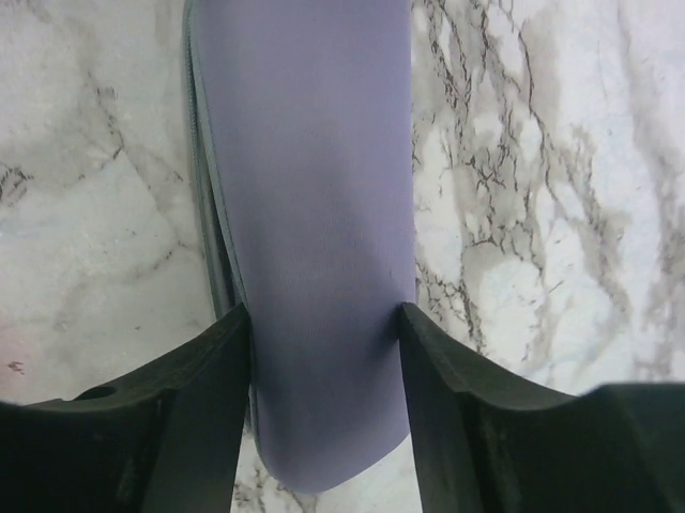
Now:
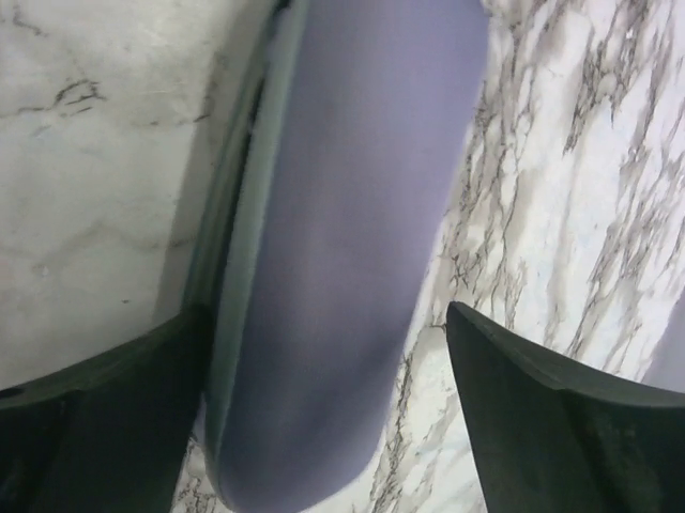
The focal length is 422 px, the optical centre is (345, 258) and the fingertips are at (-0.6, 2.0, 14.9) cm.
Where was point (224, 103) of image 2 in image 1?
[131, 129]
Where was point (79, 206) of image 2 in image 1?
[62, 268]
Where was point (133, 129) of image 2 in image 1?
[68, 190]
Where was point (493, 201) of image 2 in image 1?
[496, 77]
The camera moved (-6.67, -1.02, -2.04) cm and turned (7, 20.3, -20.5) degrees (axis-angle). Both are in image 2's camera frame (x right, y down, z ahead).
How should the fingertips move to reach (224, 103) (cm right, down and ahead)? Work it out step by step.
In image 1: (131, 129)
Lens distortion: small
Without the rotation = (131, 129) rotated by (-7, -20.3, 20.5) degrees = (-16, 46)
Shift in x = -16 - 224 = -240 px
Pixels from centre = -16 - 345 = -361 px
Depth = (focal length * move right - pixels from centre * move ahead) / shift = (422 * (-6.67) - (-361) * (-2.04)) / (-240) = (-2814.74 - 736.44) / (-240) = -3551.18 / (-240) = 14.8 cm
Right of the camera = (x - centre x) * depth / focal length = (224 - 345) * 14.8 / 422 = -4.2 cm
Down from the camera = (y - centre y) * depth / focal length = (103 - 258) * 14.8 / 422 = -5.4 cm
From the fingertips = (right, down, depth) - fingertips = (-4.2, -5.4, 14.8) - (-0.6, 2.0, 14.9) = (-3.6, -7.4, -0.1) cm
Would the fingertips close on that exact spot? no
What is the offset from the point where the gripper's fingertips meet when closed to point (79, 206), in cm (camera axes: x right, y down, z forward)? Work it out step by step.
In image 1: (62, 268)
Lens distortion: small
Without the rotation = (62, 268) rotated by (-7, -20.3, 20.5) degrees = (-219, 160)
Shift in x = -219 - 79 = -298 px
Pixels from centre = -219 - 345 = -564 px
Depth = (focal length * move right - pixels from centre * move ahead) / shift = (422 * (-6.67) - (-564) * (-2.04)) / (-298) = (-2814.74 - 1150.56) / (-298) = -3965.3 / (-298) = 13.3 cm
Right of the camera = (x - centre x) * depth / focal length = (79 - 345) * 13.3 / 422 = -8.4 cm
Down from the camera = (y - centre y) * depth / focal length = (206 - 258) * 13.3 / 422 = -1.6 cm
From the fingertips = (right, down, depth) - fingertips = (-8.4, -1.6, 13.3) - (-0.6, 2.0, 14.9) = (-7.8, -3.6, -1.6) cm
Would the fingertips close on that exact spot? no
